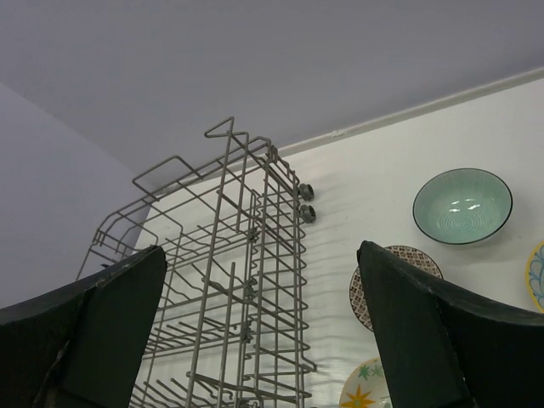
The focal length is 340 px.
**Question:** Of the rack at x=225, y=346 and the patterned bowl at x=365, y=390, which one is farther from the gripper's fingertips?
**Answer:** patterned bowl

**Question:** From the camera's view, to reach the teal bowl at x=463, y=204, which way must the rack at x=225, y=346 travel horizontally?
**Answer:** right

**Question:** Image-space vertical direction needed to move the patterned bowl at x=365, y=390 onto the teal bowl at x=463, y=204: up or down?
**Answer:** up

